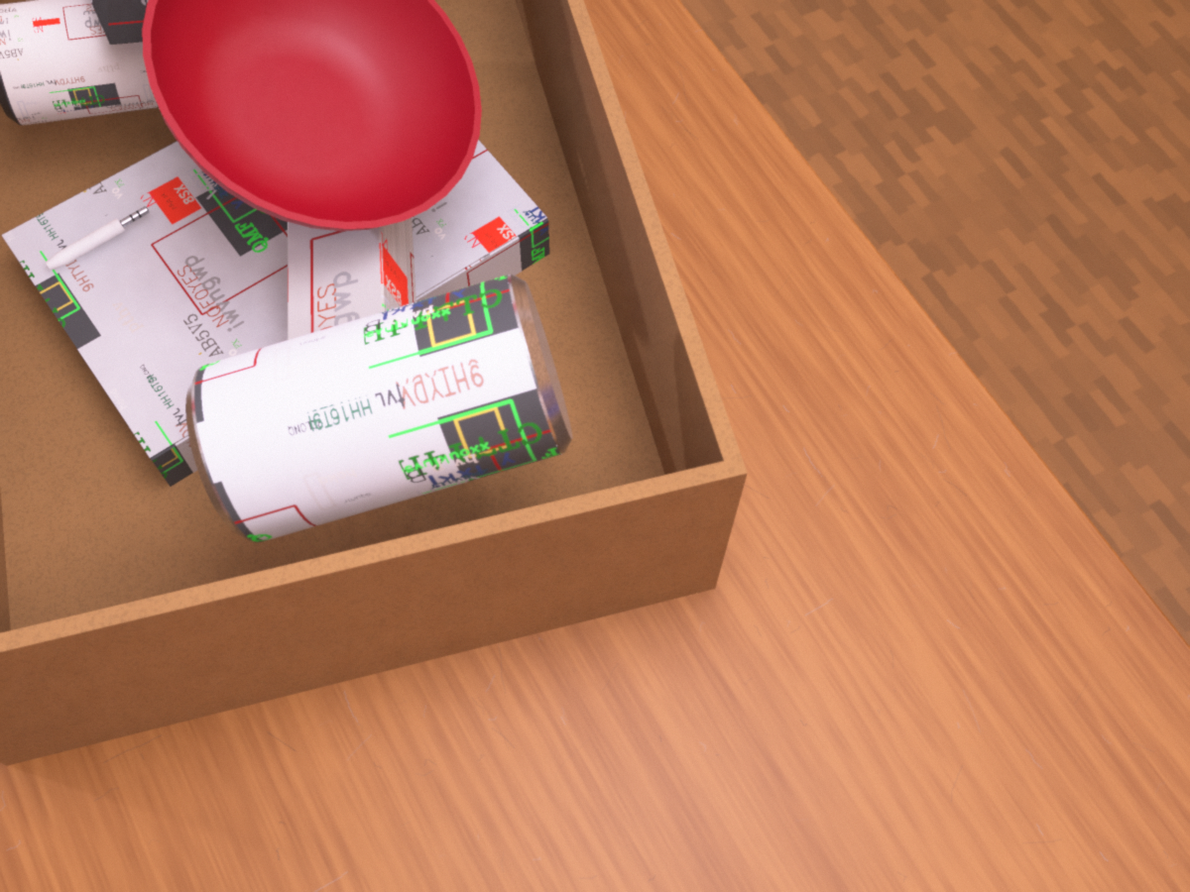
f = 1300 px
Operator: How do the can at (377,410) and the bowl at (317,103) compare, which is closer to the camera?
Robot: That would be the can.
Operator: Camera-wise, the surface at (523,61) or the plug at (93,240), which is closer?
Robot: The plug at (93,240) is closer to the camera.
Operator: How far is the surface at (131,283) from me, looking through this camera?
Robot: Around 23 inches.
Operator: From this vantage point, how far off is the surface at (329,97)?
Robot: I'd say 22 inches.
